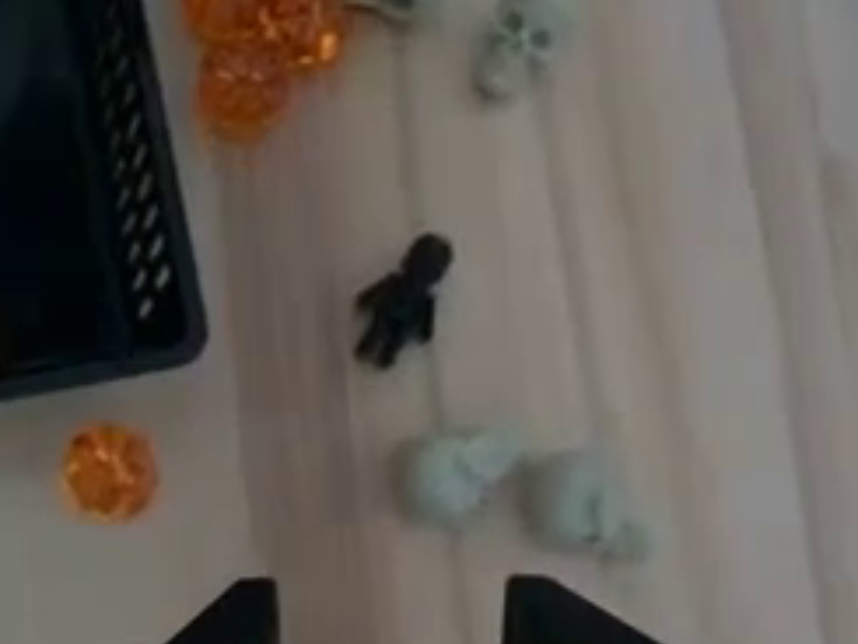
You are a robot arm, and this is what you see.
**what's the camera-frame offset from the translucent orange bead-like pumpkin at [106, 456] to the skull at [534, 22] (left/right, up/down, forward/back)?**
Right by 0.106 metres; up by 0.111 metres; forward by 0.022 metres

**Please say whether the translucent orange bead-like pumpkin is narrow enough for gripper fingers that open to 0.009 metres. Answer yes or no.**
No

